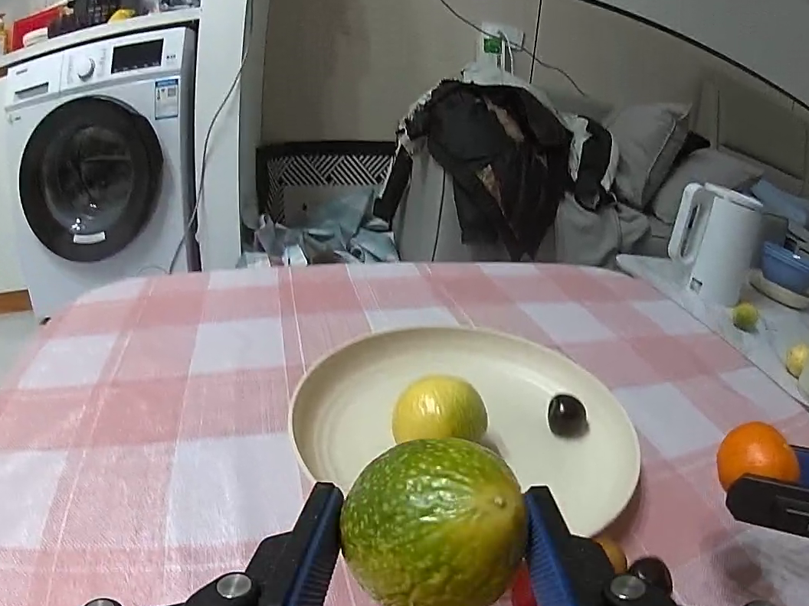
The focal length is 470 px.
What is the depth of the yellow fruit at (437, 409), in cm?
24.0
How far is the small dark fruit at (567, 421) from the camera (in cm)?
29.0
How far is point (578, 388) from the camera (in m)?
0.306
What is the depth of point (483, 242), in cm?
108.8
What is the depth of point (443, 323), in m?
0.405
